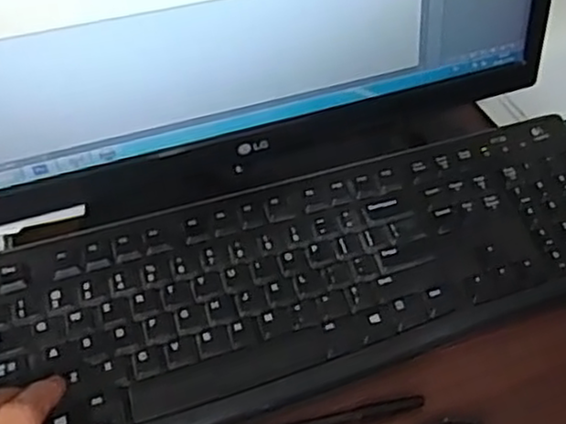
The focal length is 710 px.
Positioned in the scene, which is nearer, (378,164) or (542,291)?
(542,291)

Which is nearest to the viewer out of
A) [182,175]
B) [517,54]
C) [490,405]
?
[490,405]

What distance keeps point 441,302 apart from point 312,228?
101 mm

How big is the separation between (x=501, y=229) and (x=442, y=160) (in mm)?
72

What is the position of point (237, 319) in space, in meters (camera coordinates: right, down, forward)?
(-0.026, 0.066, 0.457)

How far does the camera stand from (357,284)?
1.529 feet

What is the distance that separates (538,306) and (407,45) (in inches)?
7.70

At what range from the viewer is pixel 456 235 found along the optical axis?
1.588 ft

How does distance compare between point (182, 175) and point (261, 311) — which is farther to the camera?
point (182, 175)

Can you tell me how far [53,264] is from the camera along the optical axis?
486 mm

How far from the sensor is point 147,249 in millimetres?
490

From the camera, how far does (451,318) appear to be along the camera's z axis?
17.80 inches

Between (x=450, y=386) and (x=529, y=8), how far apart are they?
0.842ft

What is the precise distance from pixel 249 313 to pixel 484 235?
168mm

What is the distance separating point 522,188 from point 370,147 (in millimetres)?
138

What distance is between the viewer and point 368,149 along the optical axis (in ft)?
1.93

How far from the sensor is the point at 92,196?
539mm

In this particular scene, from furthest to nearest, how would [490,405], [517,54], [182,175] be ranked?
[182,175], [517,54], [490,405]

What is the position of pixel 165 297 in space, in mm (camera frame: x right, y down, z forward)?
(-70, 53, 468)

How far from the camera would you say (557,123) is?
1.779ft

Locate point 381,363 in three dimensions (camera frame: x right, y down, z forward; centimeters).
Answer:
(6.2, 9.3, 44.0)

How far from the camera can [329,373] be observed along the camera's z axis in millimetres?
439
